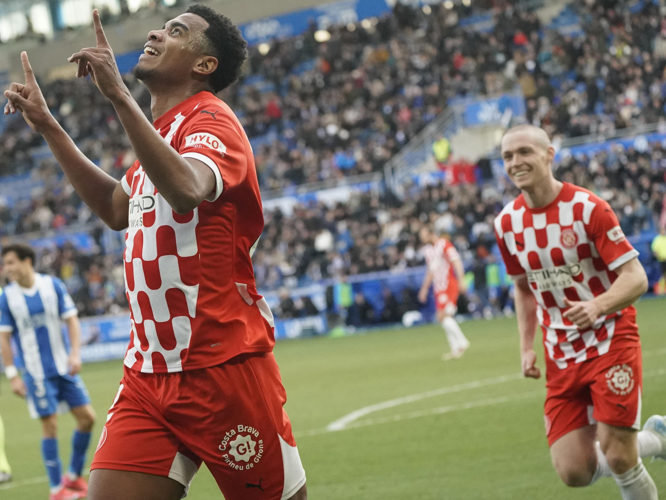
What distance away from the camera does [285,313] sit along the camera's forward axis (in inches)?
983

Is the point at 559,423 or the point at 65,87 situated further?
the point at 65,87

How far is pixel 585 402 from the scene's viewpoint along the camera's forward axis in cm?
514

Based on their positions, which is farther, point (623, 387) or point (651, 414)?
point (651, 414)

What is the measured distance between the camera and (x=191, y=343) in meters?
3.23

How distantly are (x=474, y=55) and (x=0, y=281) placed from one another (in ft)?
55.7

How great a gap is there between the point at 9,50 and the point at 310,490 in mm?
39779

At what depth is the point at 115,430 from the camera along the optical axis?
3.35 m

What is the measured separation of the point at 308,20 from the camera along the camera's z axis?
36741mm

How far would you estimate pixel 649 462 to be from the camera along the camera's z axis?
7344mm

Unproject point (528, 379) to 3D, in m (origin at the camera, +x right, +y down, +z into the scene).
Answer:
(2.40, 1.60, 11.55)

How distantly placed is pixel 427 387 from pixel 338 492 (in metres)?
5.26

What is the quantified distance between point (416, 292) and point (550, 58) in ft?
31.0

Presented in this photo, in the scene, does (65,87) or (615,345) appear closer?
(615,345)

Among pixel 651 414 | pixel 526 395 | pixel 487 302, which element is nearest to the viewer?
pixel 651 414

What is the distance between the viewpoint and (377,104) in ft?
102

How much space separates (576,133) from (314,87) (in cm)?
1127

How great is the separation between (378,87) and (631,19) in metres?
8.23

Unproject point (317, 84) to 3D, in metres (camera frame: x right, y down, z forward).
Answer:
(-0.55, -5.93, 33.35)

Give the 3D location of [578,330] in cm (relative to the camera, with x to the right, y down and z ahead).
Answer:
(133, 44, 510)

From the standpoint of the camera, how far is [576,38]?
93.0ft

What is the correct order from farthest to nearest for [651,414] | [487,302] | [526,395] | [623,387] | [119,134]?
[119,134]
[487,302]
[526,395]
[651,414]
[623,387]

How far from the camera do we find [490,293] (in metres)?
22.9
